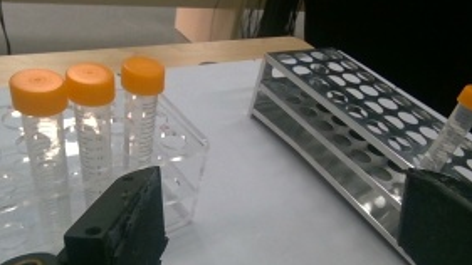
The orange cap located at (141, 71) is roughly 2 cm across.
